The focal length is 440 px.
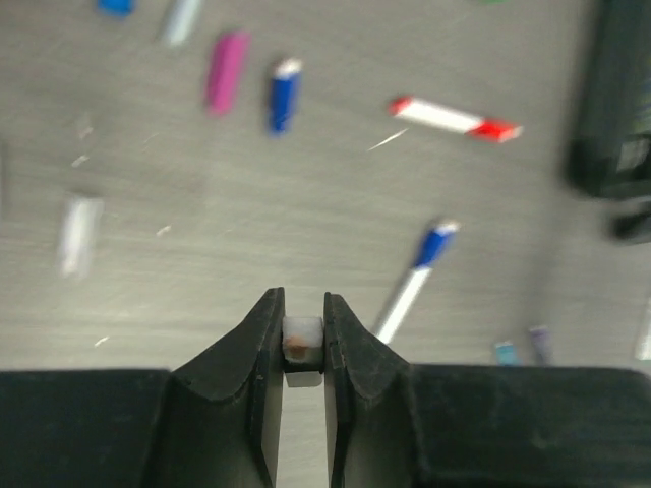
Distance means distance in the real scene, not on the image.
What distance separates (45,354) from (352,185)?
0.695 ft

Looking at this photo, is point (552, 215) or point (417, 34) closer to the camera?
point (417, 34)

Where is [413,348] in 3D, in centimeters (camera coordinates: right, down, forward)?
(7.5, 8.9, 37.9)

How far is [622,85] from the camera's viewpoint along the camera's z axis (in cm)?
34.8

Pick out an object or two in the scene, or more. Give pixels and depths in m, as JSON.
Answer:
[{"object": "small white pen cap", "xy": [303, 338], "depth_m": 0.114}]

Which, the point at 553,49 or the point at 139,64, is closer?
the point at 139,64

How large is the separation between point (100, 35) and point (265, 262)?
155 millimetres

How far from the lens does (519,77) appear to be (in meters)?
0.357

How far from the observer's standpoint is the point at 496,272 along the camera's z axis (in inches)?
16.05

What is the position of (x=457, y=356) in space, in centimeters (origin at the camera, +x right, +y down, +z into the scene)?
(12.2, 10.4, 41.1)

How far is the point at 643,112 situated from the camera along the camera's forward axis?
0.358 meters

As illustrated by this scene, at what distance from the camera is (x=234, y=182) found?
0.262 metres

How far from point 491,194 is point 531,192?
0.168 ft

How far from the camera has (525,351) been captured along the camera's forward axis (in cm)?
46.4

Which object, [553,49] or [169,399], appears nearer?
[169,399]

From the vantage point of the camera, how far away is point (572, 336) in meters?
0.503

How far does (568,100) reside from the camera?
0.392 meters

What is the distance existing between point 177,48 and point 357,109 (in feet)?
0.388
